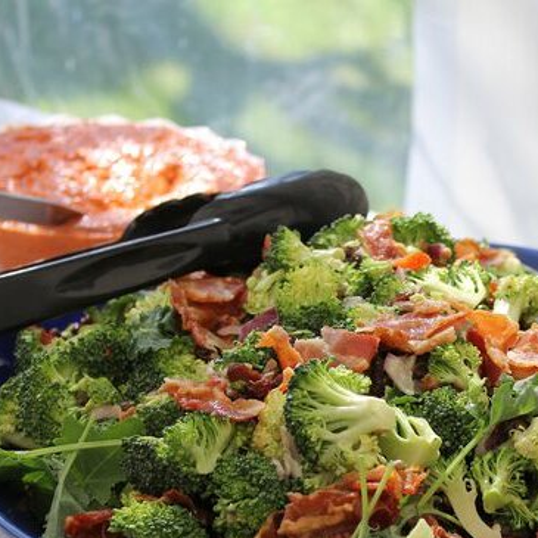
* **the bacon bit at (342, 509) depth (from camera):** 70.4 centimetres
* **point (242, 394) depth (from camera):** 76.6 centimetres
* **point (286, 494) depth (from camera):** 72.1 centimetres
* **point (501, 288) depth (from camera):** 83.5 centimetres
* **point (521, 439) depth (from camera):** 73.2 centimetres
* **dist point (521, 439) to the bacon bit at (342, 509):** 7.3 centimetres
